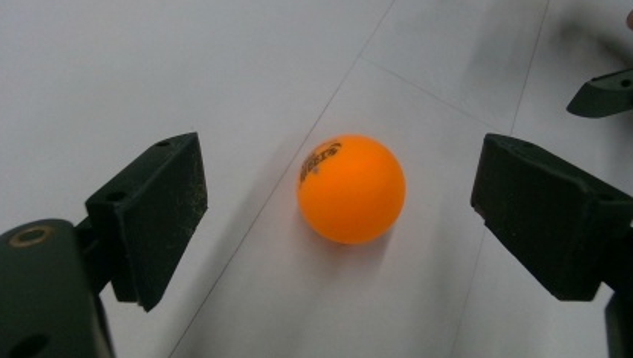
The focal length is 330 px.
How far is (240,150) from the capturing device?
145 mm

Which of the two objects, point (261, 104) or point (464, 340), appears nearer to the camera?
point (464, 340)

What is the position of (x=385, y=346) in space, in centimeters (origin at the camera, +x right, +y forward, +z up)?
(2.6, 12.3, -6.3)

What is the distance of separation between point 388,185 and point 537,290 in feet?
0.304

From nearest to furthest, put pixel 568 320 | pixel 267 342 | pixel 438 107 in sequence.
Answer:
pixel 267 342 → pixel 568 320 → pixel 438 107

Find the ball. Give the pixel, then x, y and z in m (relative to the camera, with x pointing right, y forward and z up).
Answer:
[351, 188], at (0.011, 0.106, -0.003)

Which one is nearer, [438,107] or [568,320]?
[568,320]

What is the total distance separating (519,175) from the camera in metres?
0.082

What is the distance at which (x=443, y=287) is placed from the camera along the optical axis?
13.6cm

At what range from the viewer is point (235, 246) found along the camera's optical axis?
128 millimetres

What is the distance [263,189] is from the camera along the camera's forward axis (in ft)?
0.457

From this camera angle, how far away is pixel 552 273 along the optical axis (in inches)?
2.87

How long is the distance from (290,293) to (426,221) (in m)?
0.067

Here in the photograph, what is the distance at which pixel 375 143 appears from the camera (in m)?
0.116

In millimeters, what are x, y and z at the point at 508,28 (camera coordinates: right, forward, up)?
(125, 213, 98)

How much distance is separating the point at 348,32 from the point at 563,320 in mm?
174

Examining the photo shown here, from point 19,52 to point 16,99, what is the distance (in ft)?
0.082

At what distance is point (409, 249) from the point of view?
0.140 meters
